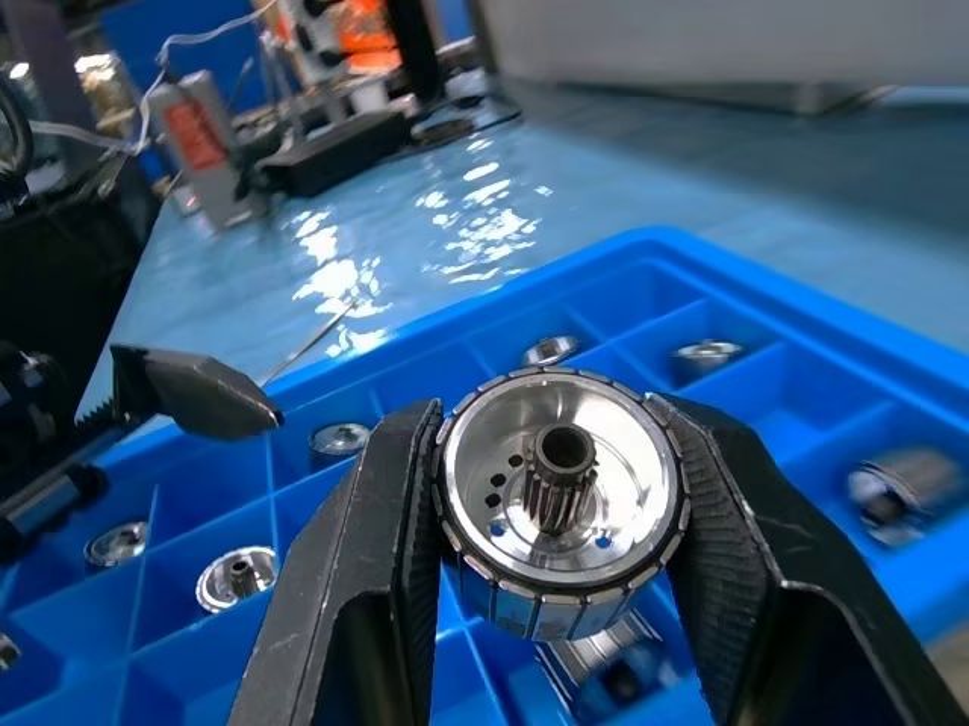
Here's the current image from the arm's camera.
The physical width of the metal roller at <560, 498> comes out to 32 mm.
